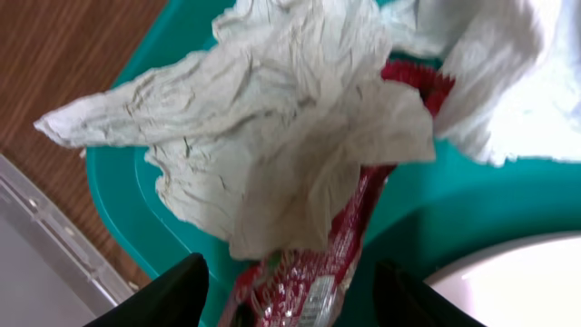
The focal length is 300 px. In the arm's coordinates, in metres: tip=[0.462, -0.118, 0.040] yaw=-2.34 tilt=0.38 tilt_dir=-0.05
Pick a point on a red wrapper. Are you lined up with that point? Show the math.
Red wrapper: pixel (289, 291)
Spot straight below the gripper: (287, 268)
Gap right in the image: about 0.002 m
Gap up in the image: about -0.004 m
Image right, in the arm's axes = (cos(yaw), sin(yaw)) = (cos(-2.34), sin(-2.34)) = (-0.696, -0.718)
Image up, in the arm's axes = (-sin(yaw), cos(yaw)) = (0.718, -0.696)
Move = gap right * image right + gap up * image up = 0.002 * (-0.696, -0.718) + (-0.004) * (0.718, -0.696) = (-0.004, 0.001) m
Goal = tip + move = (0.462, -0.118) + (-0.004, 0.001) = (0.458, -0.117) m
Length of the move = sqrt((-0.004)^2 + 0.001^2) = 0.004 m
Lined up (within 0.02 m)? 0.004 < 0.02, so yes
